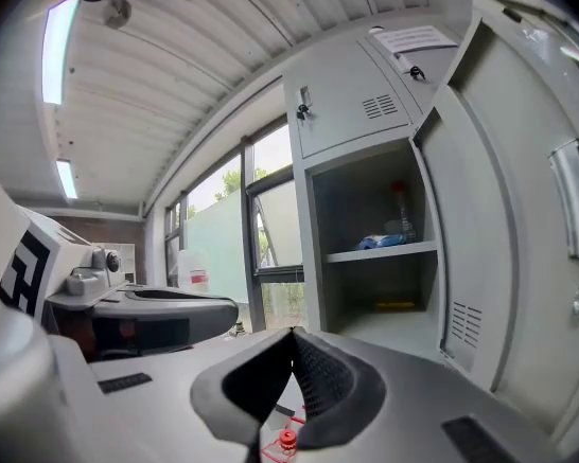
> Pixel (400, 328) is how far from the camera? [m]
0.31
> Which would the camera see as farther away: pixel (250, 164) or the packet near (383, 241)?
pixel (250, 164)
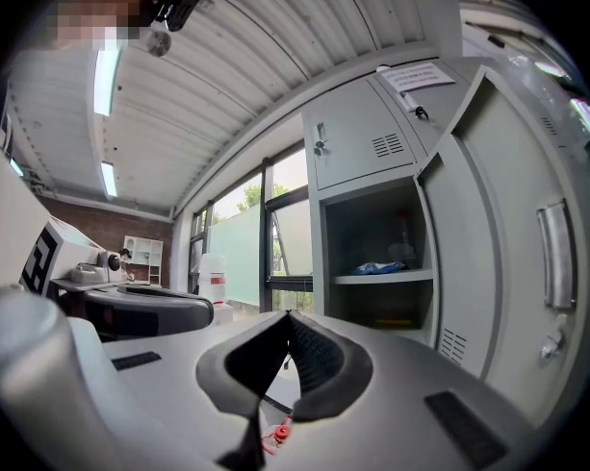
> Pixel (224, 232) is how far from the camera? [m]
2.13
> Which would the camera see as farther away: the packet near (376, 268) or pixel (244, 198)?
pixel (244, 198)
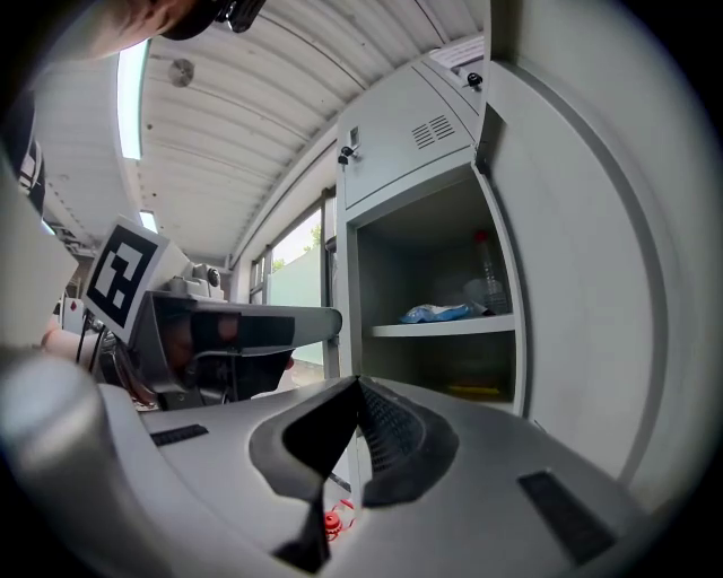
> Pixel (257, 341) is how far from the camera? [m]
0.09
> Which would the camera see as farther away: pixel (331, 149) or pixel (391, 241)?
pixel (331, 149)
